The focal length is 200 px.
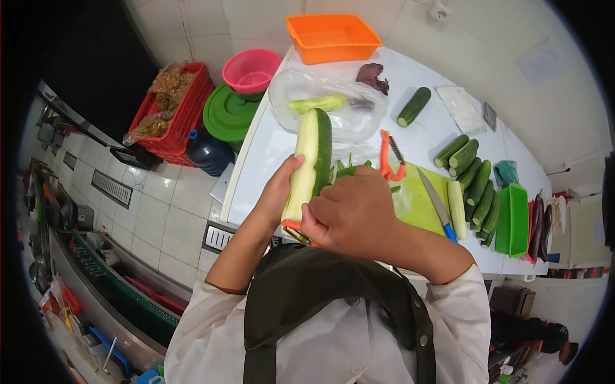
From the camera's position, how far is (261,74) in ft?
3.10

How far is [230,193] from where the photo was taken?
1.553 feet

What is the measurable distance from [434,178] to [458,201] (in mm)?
108

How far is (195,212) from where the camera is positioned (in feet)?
4.52

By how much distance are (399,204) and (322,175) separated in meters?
0.25

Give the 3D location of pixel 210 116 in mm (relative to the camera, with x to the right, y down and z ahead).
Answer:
(-600, -478, 909)

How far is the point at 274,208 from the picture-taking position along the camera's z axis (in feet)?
0.85

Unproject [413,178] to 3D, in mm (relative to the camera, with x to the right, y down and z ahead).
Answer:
(280, -67, 527)

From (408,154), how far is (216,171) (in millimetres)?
1289

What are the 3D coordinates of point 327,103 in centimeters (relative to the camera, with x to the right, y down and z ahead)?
(2.5, -26.6, 48.7)

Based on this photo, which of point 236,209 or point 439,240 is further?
point 236,209

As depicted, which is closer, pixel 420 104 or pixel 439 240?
pixel 439 240

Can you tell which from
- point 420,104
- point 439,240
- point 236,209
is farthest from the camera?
point 420,104

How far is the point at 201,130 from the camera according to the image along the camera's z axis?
1152mm

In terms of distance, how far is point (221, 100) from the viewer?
0.92m

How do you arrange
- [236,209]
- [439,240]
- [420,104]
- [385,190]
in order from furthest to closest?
[420,104]
[236,209]
[439,240]
[385,190]

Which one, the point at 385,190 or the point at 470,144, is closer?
the point at 385,190

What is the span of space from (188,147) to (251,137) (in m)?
0.88

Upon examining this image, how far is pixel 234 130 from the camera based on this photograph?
919 millimetres

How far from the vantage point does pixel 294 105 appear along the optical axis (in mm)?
476

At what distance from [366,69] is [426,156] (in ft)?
1.22

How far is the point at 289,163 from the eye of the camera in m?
0.26

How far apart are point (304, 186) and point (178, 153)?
126.4cm
